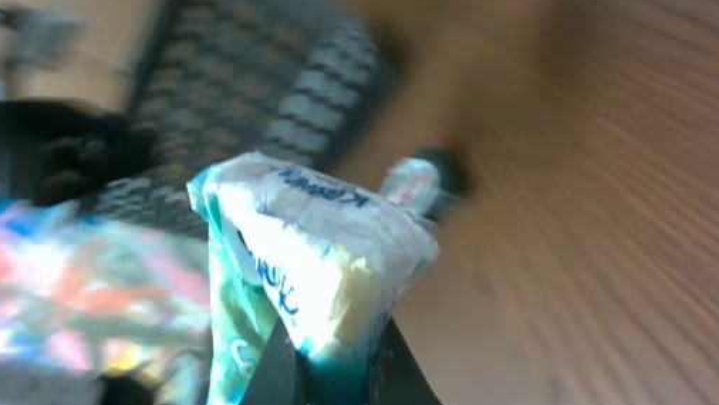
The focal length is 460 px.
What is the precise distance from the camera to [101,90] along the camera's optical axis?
2.718 feet

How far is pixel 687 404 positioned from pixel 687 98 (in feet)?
0.51

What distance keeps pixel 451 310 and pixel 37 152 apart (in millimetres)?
293

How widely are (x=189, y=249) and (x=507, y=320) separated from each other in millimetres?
1001

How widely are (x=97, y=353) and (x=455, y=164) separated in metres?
1.26

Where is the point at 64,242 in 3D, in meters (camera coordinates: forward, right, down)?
(1.078, -0.726, 0.099)

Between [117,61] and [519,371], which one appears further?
[117,61]

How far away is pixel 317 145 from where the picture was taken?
56.4 centimetres

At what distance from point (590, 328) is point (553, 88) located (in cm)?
17.4

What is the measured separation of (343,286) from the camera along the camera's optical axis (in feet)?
0.23

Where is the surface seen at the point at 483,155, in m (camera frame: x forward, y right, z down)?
(0.378, 0.099, -0.038)

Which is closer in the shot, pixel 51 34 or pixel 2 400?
pixel 51 34

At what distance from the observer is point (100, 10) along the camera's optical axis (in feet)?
2.49

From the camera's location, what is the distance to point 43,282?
43.94 inches

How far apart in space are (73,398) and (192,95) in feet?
1.16

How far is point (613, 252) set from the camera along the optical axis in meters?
0.26

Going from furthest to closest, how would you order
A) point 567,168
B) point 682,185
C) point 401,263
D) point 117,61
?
1. point 117,61
2. point 567,168
3. point 682,185
4. point 401,263

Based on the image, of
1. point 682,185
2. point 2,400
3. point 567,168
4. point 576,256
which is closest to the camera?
point 682,185

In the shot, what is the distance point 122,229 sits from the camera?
109.0cm

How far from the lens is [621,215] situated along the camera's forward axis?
0.27 meters

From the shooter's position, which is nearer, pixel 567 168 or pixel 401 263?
pixel 401 263

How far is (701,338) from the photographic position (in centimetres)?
21.6

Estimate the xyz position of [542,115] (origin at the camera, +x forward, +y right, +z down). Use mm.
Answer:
(342, 131, -63)
